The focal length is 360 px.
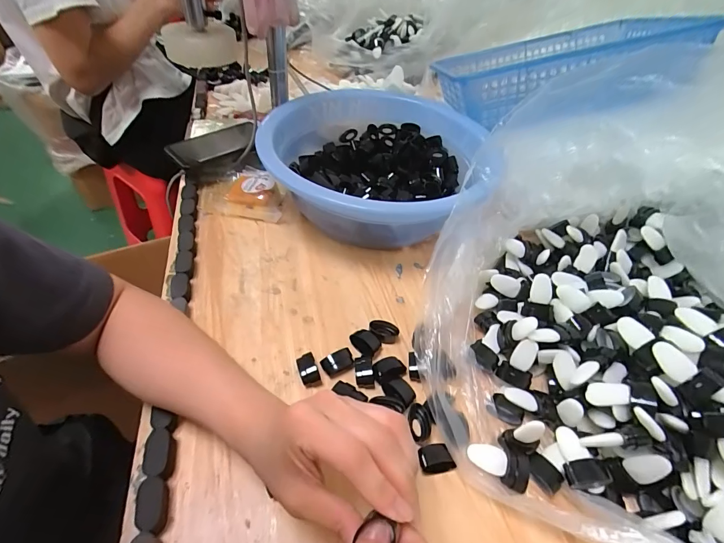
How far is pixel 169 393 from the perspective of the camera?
0.970 ft

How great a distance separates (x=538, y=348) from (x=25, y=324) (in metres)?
0.43

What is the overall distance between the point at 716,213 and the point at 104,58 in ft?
3.26

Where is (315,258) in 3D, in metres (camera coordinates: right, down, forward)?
(-0.064, -0.018, 0.504)

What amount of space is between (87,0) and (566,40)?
0.97 meters

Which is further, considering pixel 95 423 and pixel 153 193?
pixel 153 193

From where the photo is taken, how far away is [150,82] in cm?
84.1

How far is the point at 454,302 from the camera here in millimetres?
408

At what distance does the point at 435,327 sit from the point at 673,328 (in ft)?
0.76

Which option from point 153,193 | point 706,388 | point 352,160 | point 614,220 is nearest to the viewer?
point 706,388

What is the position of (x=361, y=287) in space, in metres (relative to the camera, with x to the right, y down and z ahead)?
(-0.001, 0.021, 0.470)

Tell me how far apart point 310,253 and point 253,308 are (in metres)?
0.12

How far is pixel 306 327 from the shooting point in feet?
1.38

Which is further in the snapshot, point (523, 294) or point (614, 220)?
point (614, 220)

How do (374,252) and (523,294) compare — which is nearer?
(523,294)

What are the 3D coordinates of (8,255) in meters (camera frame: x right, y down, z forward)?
(-0.240, -0.011, 0.248)

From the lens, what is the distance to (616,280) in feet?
1.49

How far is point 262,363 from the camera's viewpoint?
387 millimetres

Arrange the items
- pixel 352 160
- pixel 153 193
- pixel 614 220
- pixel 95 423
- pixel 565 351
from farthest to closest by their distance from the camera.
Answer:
1. pixel 153 193
2. pixel 352 160
3. pixel 614 220
4. pixel 95 423
5. pixel 565 351

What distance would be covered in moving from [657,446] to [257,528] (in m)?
0.33

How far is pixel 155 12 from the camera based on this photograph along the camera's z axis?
72.5cm

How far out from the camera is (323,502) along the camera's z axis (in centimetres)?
21.2

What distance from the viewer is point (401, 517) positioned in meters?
0.19
